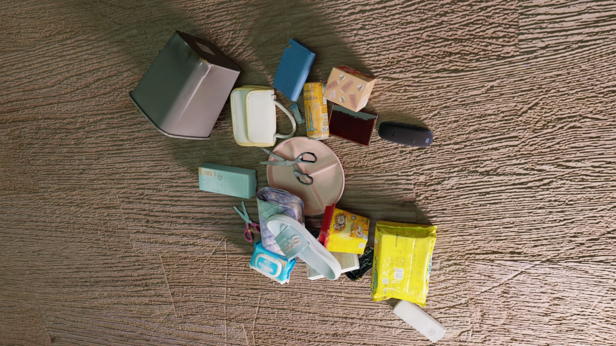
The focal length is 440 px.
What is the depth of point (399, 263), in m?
1.138
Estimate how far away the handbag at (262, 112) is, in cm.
120.3
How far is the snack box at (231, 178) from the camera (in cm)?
130.9
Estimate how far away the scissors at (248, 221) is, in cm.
134.9
